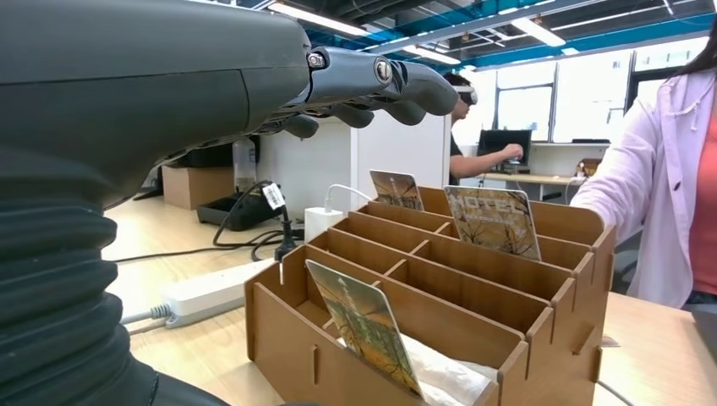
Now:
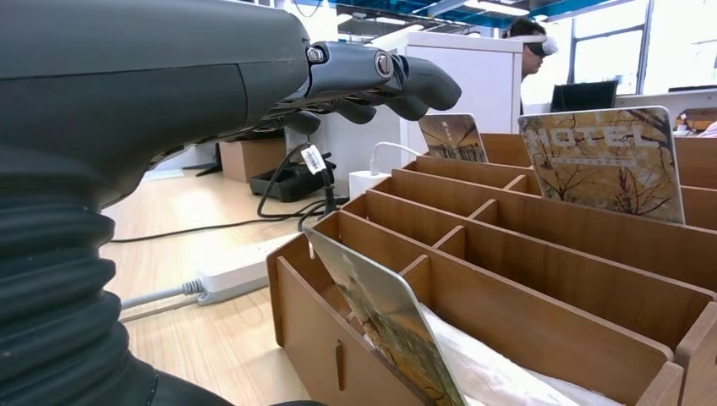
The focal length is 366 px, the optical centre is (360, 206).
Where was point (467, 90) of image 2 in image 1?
[407, 141]
